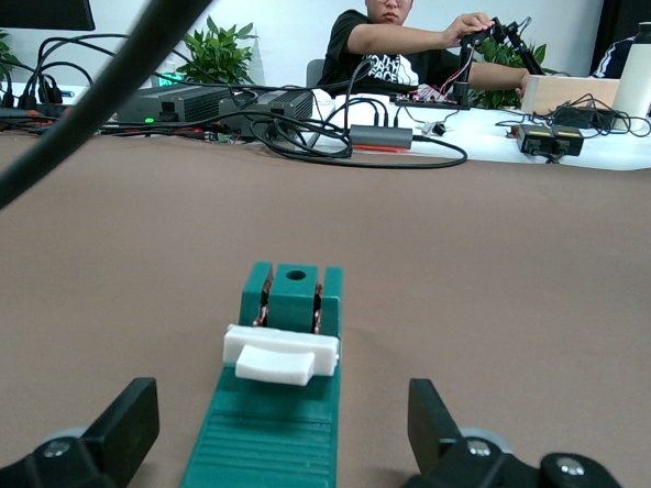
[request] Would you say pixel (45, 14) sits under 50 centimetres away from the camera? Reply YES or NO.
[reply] NO.
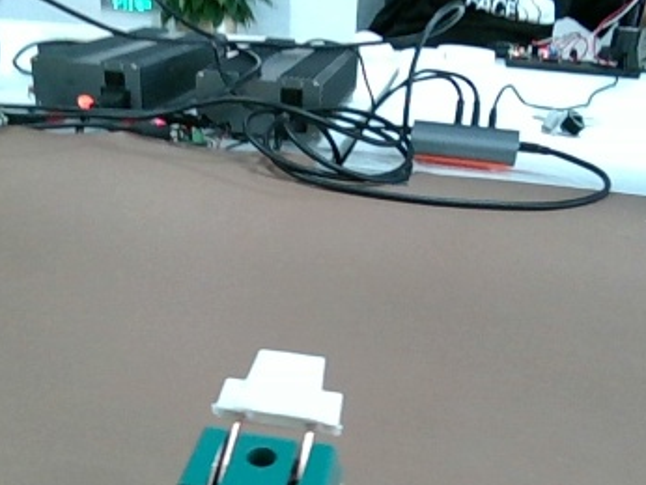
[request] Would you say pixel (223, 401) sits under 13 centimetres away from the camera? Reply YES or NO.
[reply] NO.
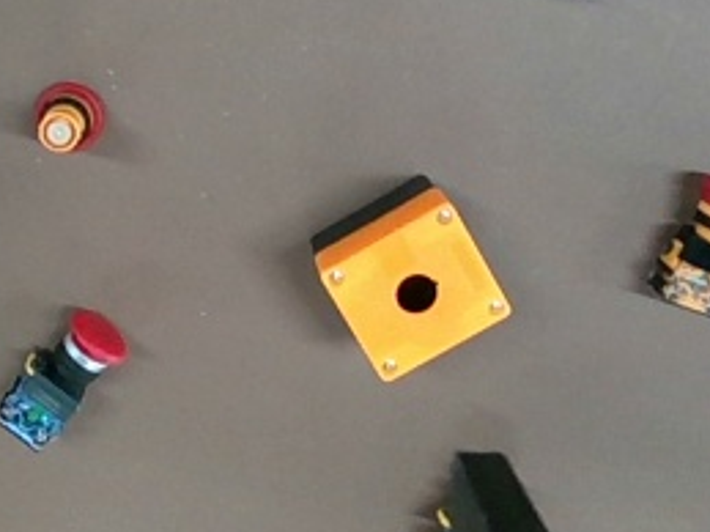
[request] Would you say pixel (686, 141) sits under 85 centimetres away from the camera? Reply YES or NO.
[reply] YES.
